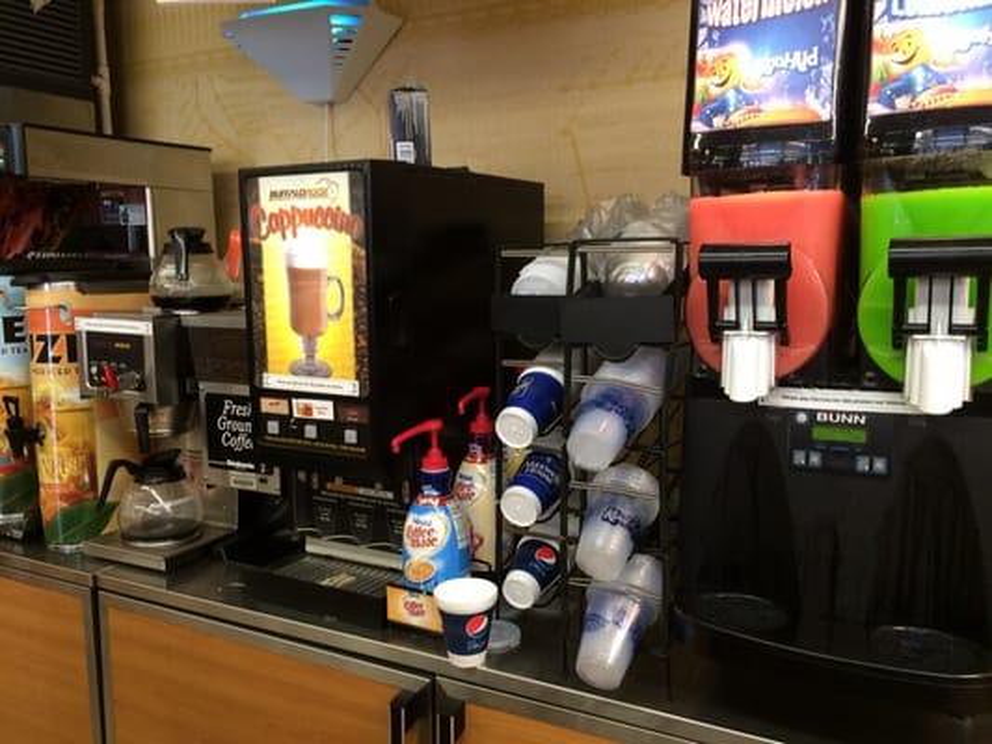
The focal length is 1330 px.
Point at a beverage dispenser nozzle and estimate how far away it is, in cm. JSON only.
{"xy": [747, 313], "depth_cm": 164.0}
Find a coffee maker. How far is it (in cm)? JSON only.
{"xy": [367, 324], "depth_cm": 195.5}
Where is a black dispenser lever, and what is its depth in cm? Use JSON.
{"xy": [741, 274], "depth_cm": 162.0}
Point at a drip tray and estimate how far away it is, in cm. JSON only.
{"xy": [313, 579], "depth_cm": 214.3}
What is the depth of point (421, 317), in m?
2.029
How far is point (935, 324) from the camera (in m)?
1.558
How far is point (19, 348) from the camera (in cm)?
249.3
